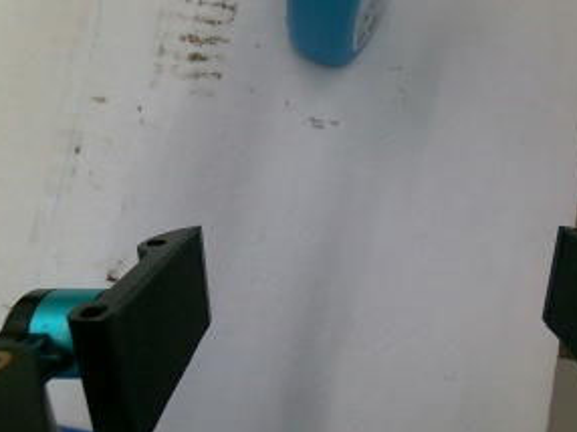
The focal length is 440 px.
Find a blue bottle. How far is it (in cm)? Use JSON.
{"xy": [331, 25], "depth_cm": 21.8}
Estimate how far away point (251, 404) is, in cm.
24.2
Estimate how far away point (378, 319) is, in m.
0.25
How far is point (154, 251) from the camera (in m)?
0.09
